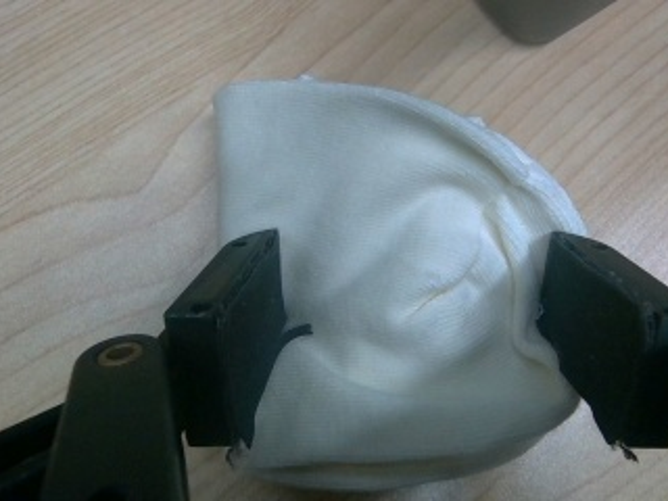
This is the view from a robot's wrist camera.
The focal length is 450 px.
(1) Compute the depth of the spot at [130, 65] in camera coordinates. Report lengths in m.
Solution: 0.130 m
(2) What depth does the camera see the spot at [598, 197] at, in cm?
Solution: 11.7 cm
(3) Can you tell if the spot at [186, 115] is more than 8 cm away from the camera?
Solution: yes
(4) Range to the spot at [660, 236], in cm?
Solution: 11.5 cm
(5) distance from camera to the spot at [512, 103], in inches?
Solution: 4.8 in
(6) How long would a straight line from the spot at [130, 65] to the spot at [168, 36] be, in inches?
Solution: 0.5 in
